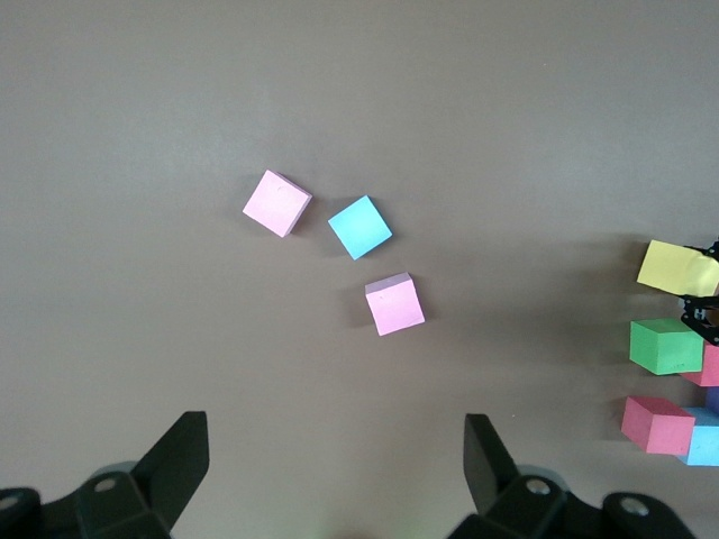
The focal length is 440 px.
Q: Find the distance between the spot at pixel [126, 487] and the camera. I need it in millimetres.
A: about 103 millimetres
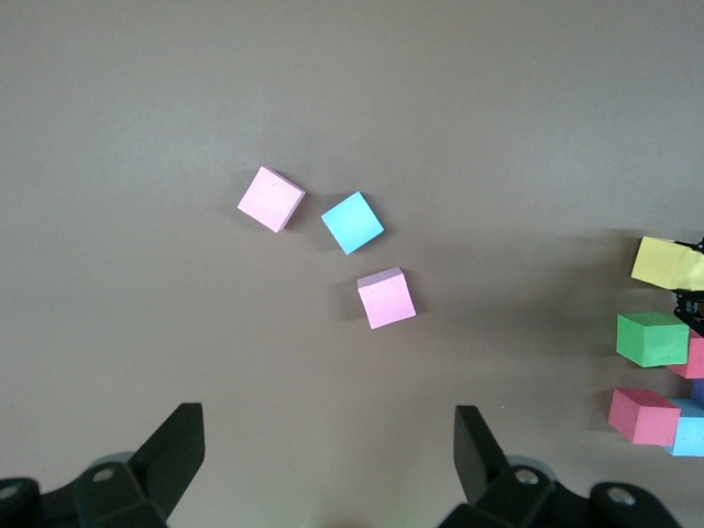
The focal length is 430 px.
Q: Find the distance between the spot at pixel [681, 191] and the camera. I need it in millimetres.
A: about 606 millimetres
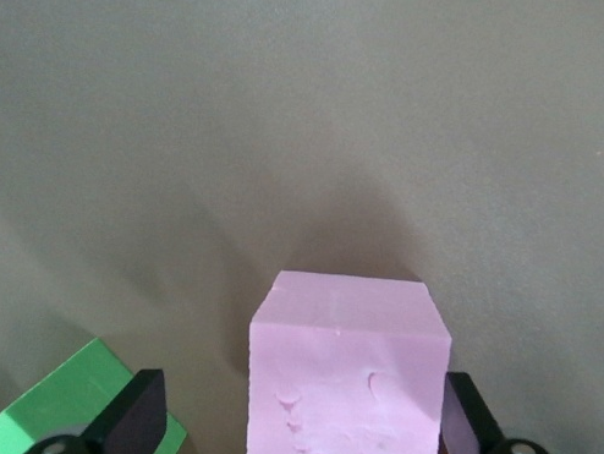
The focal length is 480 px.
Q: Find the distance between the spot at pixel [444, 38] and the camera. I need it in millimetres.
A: about 181 millimetres
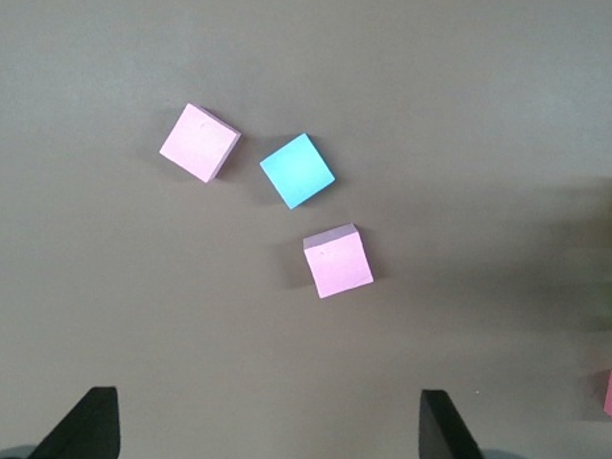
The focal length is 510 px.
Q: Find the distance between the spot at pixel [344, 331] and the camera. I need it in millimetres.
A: about 647 millimetres
